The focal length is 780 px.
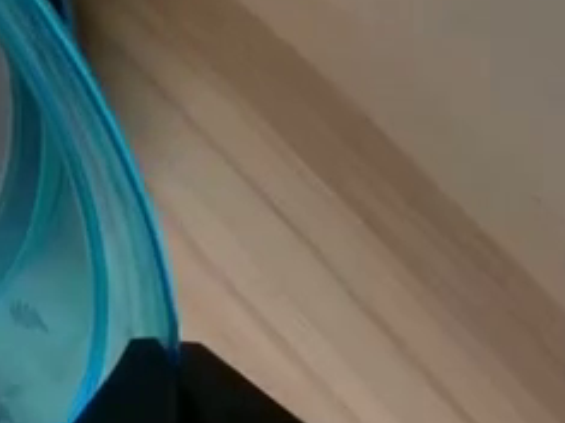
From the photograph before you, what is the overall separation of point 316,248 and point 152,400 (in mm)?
207

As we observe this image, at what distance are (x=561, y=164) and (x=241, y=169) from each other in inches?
4.19

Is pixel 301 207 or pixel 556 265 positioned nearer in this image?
pixel 556 265

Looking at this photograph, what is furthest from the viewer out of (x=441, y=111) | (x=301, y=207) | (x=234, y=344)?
(x=234, y=344)

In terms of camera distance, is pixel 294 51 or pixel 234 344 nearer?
pixel 294 51

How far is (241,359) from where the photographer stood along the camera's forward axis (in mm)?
319

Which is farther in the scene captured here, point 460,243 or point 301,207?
point 301,207

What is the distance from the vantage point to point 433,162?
0.258 m

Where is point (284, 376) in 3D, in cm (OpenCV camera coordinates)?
(0.0, 6.5, 31.0)

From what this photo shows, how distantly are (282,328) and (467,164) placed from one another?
0.095 metres

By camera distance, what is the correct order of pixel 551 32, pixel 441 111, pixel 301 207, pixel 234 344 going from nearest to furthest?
pixel 551 32
pixel 441 111
pixel 301 207
pixel 234 344

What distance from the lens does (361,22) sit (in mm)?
257

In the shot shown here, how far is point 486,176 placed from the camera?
251 millimetres

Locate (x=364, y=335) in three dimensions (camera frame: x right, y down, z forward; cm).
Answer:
(2.8, 4.4, 28.8)

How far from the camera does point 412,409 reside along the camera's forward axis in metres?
0.286

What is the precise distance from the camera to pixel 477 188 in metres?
0.254

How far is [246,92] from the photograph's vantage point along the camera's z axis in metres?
0.283

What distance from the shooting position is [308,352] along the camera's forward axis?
30.2 centimetres

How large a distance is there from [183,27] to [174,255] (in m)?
0.093

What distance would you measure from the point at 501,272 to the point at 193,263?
0.118 meters

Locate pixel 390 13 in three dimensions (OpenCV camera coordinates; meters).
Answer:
(0.031, -0.060, 0.251)

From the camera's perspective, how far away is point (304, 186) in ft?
0.929

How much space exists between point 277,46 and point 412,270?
0.287 ft
